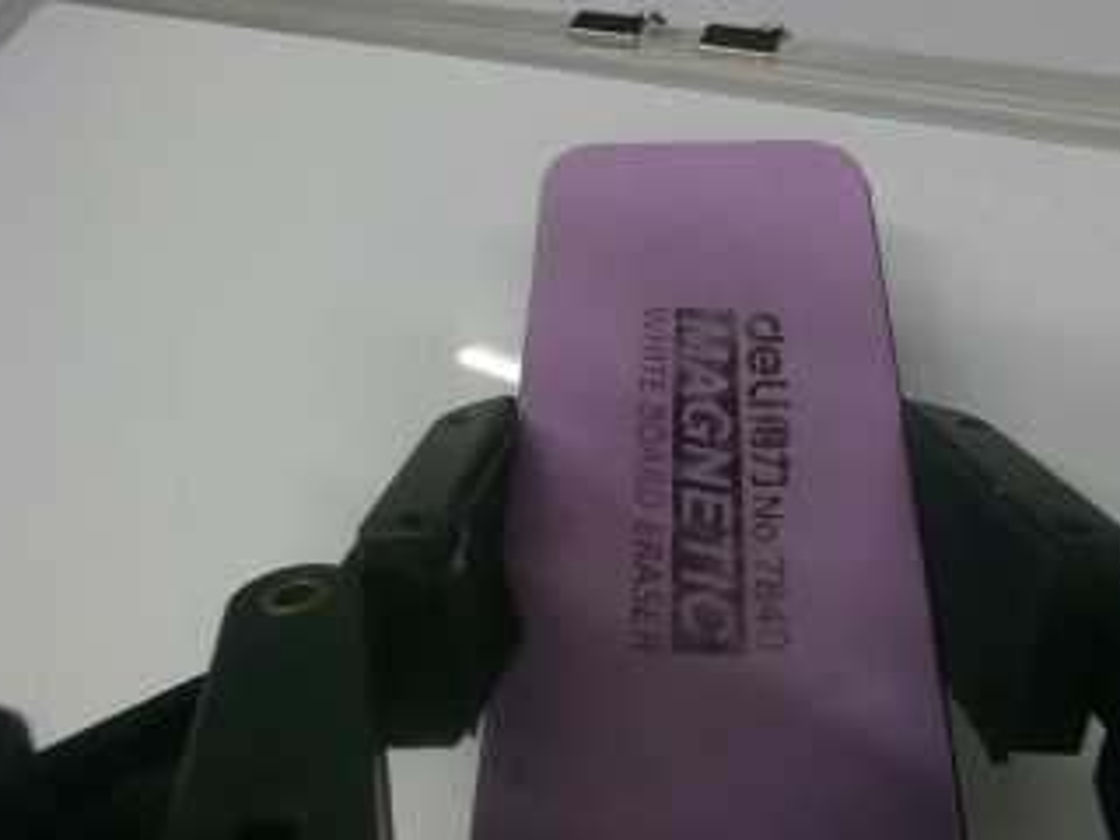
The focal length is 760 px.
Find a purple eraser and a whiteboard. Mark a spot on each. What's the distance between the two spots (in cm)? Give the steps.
Purple eraser: pixel (719, 701), depth ≈ 7.4 cm
Whiteboard: pixel (215, 211), depth ≈ 18.7 cm
Offset across the image ≈ 13.6 cm
Depth offset = 18.7 − 7.4 = 11.3 cm
Straight-line distance = √(offset across the image² + depth offset²) = √(13.6² + 11.3²) = 17.7 cm
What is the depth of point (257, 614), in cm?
6.2
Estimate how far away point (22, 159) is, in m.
0.21
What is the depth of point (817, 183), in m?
0.10
